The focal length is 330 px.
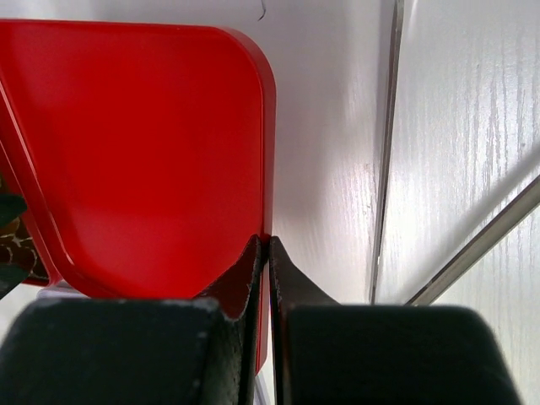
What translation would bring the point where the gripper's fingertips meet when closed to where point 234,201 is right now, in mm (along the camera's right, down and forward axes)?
(-17, -18, 31)

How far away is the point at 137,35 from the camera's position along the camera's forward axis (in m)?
0.16

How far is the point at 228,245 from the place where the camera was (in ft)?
0.64

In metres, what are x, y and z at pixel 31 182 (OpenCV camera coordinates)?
(-0.169, -0.014, 0.231)

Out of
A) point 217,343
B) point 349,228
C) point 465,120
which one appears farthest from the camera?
point 349,228

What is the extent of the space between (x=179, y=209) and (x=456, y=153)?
0.553ft

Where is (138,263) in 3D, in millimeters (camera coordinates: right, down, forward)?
(-93, 43, 231)

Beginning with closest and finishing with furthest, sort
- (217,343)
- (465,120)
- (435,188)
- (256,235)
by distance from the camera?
(217,343) < (256,235) < (465,120) < (435,188)

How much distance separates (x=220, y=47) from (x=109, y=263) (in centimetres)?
17.7

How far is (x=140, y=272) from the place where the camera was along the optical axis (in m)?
0.23

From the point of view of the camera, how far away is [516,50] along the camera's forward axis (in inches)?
6.54

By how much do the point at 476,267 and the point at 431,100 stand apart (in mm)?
113

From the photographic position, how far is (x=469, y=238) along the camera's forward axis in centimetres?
21.0

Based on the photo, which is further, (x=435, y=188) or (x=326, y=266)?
(x=326, y=266)

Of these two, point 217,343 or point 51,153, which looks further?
point 51,153

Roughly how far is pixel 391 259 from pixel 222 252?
4.81 inches

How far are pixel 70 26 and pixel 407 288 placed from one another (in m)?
0.27

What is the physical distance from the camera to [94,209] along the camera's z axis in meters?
0.22

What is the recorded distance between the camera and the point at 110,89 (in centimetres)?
17.9

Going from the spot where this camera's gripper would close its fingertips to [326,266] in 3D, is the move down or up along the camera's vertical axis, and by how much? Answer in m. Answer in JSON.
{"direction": "down", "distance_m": 0.032}

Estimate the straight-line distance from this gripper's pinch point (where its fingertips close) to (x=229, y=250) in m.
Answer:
0.05

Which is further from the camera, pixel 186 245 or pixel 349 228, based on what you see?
pixel 349 228

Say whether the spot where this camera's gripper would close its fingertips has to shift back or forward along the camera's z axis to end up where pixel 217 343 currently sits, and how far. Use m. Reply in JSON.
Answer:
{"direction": "back", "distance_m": 0.109}

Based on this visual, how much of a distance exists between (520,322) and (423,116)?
0.16 m

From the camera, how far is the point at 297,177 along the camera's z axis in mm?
238

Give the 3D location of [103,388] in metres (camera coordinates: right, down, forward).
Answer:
(-0.015, 0.017, 0.029)

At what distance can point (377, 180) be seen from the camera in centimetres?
21.8
